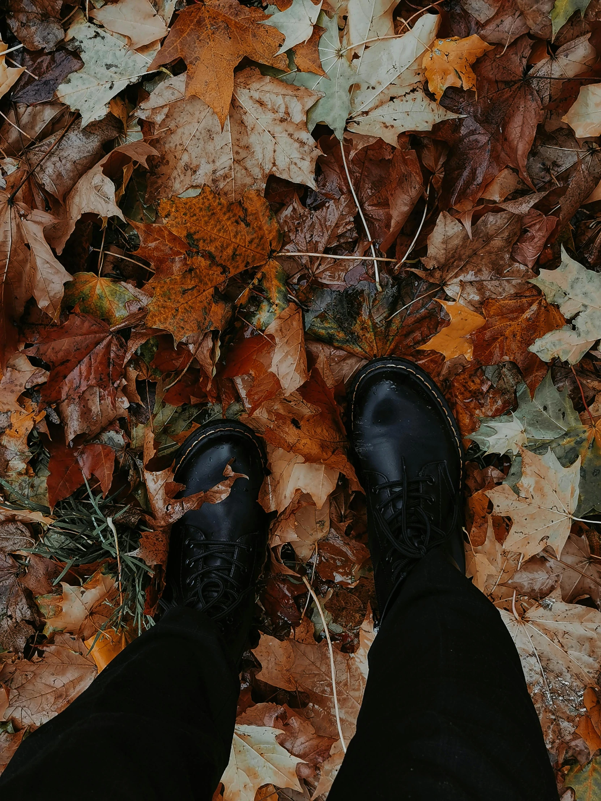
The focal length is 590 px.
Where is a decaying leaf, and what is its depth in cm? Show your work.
Pixel: (538, 504)
Edges: (524, 556), (553, 453)
Apparent span = √((553 − 524)² + (556 − 453)²) = 107 px
Physical span ≈ 9.2 cm
Distance = focal length × physical span / apparent span = 590 × 9.2 / 107 = 50.7 cm
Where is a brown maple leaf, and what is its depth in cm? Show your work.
Pixel: (83, 372)
Edges: (72, 314), (93, 432)
Apparent span = √((93 − 72)² + (432 − 314)²) = 120 px
Physical span ≈ 11.0 cm
Distance = focal length × physical span / apparent span = 590 × 11.0 / 120 = 54.1 cm
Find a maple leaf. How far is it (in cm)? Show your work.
Pixel: (239, 139)
Edges: (156, 142), (307, 130)
Apparent span = √((307 − 156)² + (142 − 130)²) = 151 px
Physical span ≈ 12.8 cm
Distance = focal length × physical span / apparent span = 590 × 12.8 / 151 = 50.0 cm
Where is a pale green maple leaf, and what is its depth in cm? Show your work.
Pixel: (328, 82)
Edges: (322, 11), (338, 138)
Apparent span = √((338 − 322)² + (138 − 11)²) = 128 px
Physical span ≈ 10.7 cm
Distance = focal length × physical span / apparent span = 590 × 10.7 / 128 = 49.3 cm
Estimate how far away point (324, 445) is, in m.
0.532
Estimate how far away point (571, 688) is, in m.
0.538
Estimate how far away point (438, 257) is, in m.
0.517
